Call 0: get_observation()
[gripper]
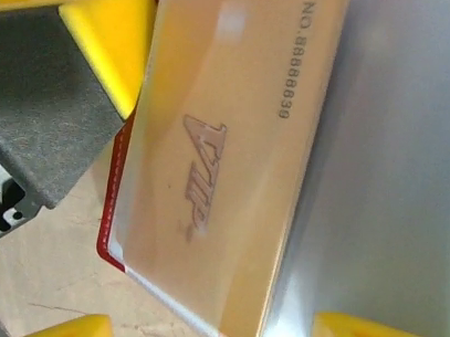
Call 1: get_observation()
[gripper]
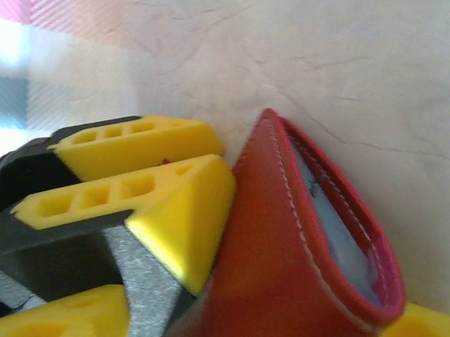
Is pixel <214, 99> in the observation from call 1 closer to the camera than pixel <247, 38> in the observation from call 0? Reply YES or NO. NO
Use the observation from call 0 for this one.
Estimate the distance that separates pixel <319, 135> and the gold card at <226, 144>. 2.3 cm
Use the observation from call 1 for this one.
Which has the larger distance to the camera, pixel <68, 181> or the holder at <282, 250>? pixel <68, 181>
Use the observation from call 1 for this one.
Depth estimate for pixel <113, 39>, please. 23.4 cm
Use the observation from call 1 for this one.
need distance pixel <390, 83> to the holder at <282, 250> 5.2 cm
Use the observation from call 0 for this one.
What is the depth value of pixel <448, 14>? 8.4 cm
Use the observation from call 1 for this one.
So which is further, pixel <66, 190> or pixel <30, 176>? pixel <30, 176>
